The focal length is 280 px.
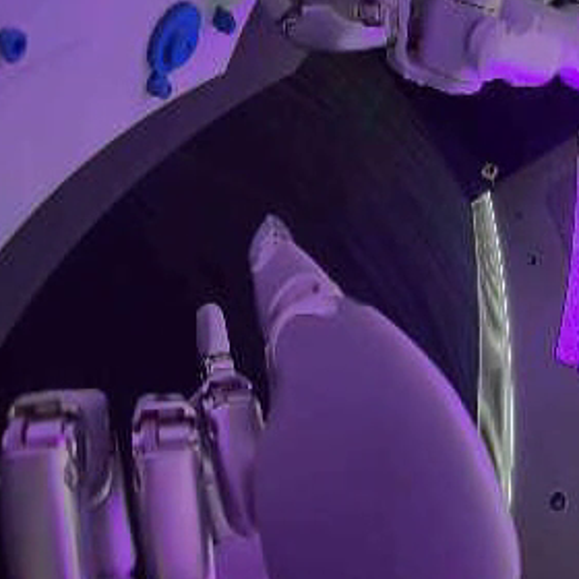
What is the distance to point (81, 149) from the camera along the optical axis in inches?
8.51

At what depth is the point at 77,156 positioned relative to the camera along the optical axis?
0.706ft

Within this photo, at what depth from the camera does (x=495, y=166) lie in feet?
6.997

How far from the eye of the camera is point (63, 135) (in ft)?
0.597

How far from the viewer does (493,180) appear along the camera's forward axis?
217.6cm
